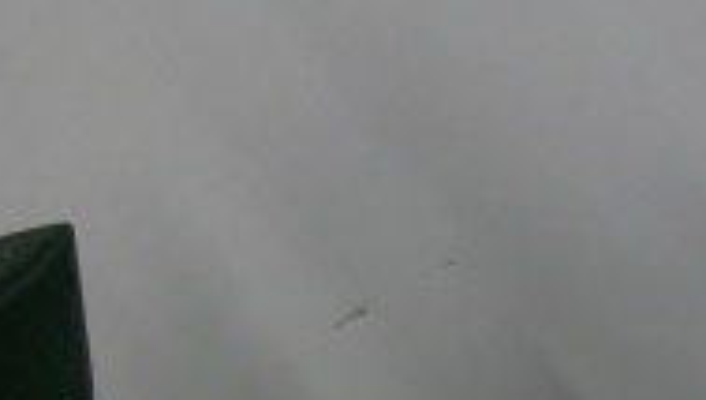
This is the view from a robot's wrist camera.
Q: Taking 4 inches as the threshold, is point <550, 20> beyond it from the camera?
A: Yes
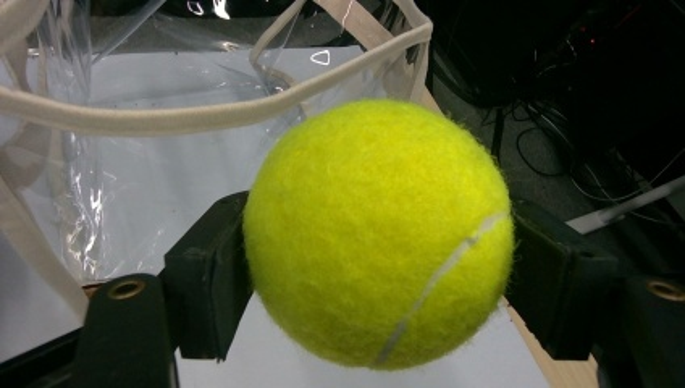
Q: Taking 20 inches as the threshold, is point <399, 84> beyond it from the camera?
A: No
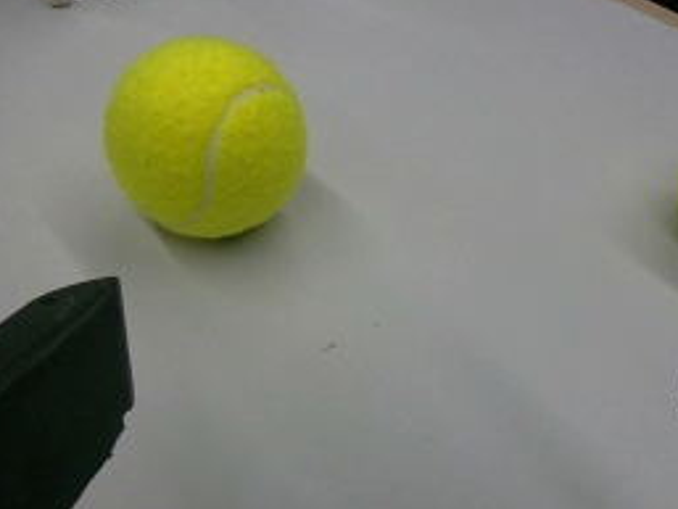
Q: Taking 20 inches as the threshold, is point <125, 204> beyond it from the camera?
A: No
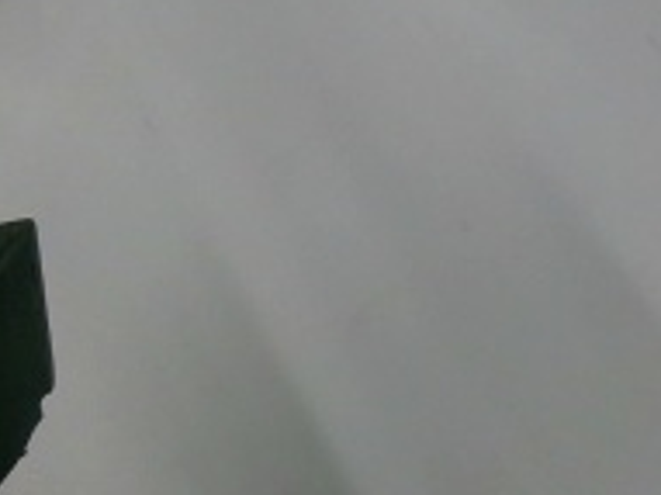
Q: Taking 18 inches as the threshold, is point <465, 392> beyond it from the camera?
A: No
